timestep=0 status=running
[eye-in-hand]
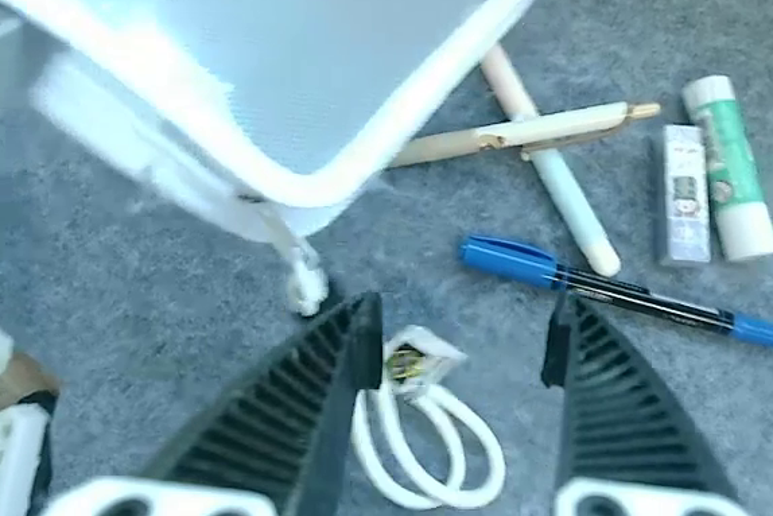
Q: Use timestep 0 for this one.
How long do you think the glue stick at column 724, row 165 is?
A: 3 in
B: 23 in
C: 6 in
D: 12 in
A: A
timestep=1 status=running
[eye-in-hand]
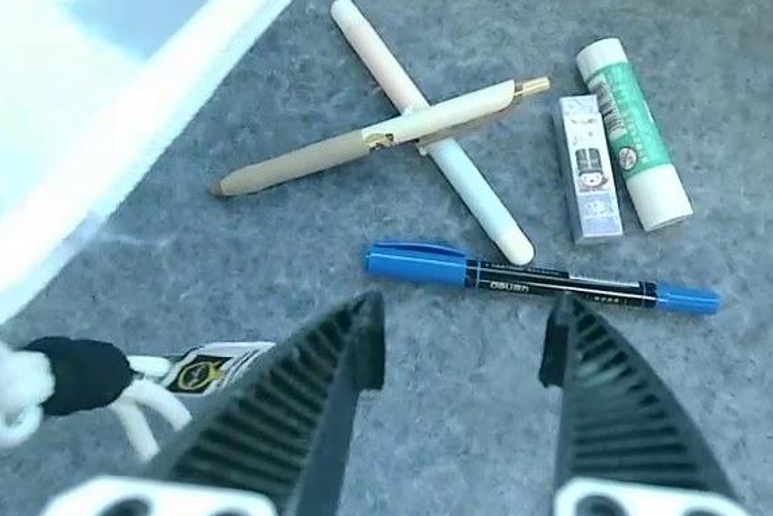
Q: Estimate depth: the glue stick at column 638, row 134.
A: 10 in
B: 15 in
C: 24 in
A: A
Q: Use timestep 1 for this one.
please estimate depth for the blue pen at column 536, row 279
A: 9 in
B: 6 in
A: A
